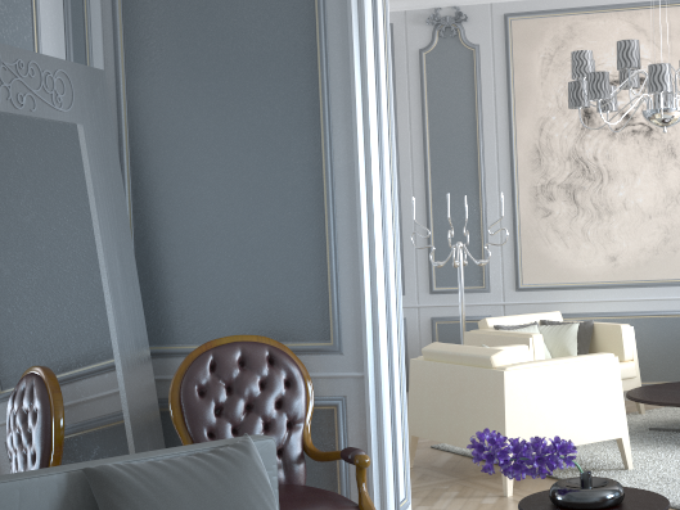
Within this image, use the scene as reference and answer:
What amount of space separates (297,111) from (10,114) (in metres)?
0.99

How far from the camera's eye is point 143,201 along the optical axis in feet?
14.0

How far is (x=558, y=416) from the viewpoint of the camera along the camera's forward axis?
5027 mm

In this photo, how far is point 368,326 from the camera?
4.04m

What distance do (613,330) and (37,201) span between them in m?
4.04

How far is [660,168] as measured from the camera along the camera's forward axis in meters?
7.22

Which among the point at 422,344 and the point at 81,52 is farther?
the point at 422,344

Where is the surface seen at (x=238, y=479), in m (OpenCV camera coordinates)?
(-0.23, 0.51, 2.59)

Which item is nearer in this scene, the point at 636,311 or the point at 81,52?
the point at 81,52

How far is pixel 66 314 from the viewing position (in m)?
3.72

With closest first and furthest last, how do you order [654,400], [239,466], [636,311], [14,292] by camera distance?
[239,466] < [14,292] < [654,400] < [636,311]

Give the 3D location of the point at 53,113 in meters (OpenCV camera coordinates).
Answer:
(-0.93, -0.46, 3.82)

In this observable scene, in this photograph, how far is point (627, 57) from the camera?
18.0ft

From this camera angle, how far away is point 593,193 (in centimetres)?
735

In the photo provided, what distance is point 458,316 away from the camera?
765cm

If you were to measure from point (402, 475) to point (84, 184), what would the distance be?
1.55 m

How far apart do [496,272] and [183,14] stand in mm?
3845

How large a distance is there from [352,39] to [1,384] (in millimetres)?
1653

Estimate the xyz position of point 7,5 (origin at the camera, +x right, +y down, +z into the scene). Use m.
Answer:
(-1.05, -0.79, 3.72)

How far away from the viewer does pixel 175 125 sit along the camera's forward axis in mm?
4233

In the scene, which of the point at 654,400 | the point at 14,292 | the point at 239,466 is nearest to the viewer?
the point at 239,466

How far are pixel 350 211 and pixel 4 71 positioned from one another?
48.1 inches

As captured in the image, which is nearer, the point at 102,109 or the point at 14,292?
the point at 14,292
